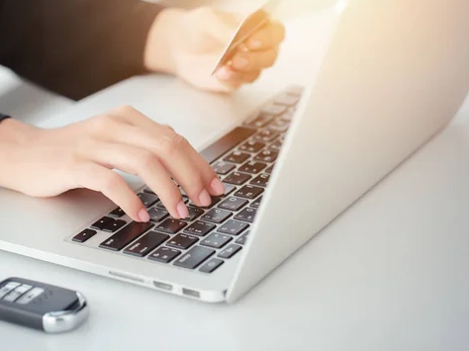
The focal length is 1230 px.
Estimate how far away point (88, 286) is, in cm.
81.9
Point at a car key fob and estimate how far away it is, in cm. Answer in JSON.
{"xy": [35, 305], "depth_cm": 77.6}
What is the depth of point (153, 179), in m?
0.871
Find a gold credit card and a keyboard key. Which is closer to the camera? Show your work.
Gold credit card: pixel (249, 28), depth ≈ 99.6 cm
Keyboard key: pixel (126, 235), depth ≈ 85.4 cm
Compare the depths: 85.4 < 99.6
Answer: keyboard key
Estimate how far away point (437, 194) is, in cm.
90.5
